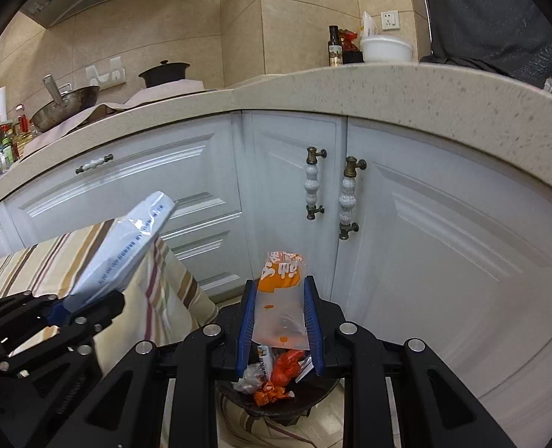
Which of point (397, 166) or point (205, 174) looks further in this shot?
point (205, 174)

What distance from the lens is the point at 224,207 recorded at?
0.694 meters

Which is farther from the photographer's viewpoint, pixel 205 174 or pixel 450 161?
pixel 205 174

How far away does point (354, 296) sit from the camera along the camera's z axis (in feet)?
1.184

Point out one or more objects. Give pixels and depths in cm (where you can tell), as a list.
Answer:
- bottle (334, 46): 54.6 cm
- orange-and-clear wrapper (281, 296)
- striped cloth (172, 278): 44.0 cm
- speckled countertop (387, 89): 16.3 cm
- dark lidded pot (165, 74): 60.1 cm
- bin (276, 407): 32.0 cm

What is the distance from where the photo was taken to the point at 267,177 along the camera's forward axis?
1.818ft

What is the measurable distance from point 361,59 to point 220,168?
595 mm

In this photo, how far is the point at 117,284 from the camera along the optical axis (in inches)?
4.99

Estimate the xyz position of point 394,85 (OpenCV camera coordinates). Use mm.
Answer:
(104, -124, 153)

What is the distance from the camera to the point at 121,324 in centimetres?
19.3

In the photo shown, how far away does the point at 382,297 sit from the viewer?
0.295 m

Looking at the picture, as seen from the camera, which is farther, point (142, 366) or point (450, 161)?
point (450, 161)

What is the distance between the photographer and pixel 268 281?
0.348 ft

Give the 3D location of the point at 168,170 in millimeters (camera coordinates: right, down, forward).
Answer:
(-290, -145, 557)

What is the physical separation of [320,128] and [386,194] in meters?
0.139

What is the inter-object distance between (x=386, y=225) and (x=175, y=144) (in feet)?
1.743

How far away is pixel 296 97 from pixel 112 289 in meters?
0.322

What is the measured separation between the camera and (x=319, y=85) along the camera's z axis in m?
0.242
